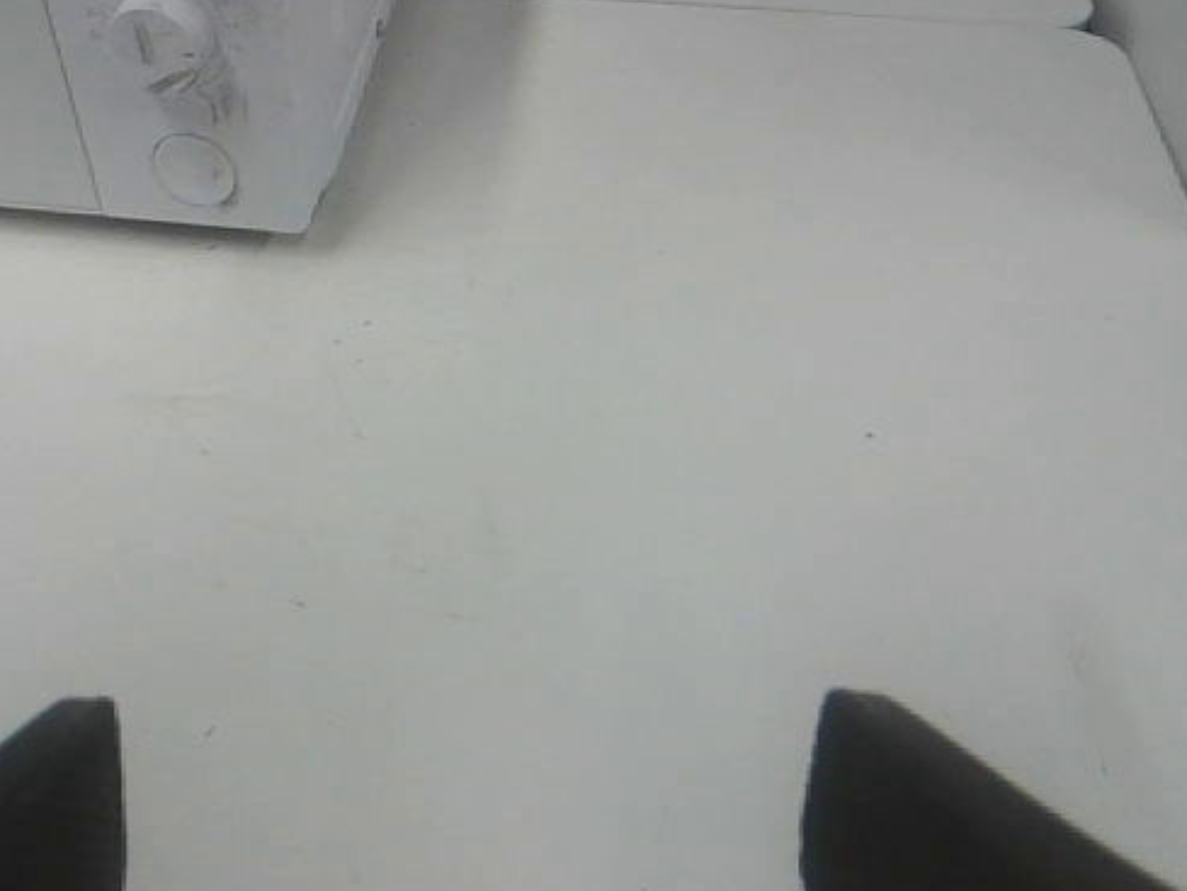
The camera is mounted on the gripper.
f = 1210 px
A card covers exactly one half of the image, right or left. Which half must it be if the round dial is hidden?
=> Left.
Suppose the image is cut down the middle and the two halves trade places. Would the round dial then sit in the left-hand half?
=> No.
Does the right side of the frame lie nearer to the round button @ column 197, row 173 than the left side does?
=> No.
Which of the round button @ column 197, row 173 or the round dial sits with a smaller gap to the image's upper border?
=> The round dial.
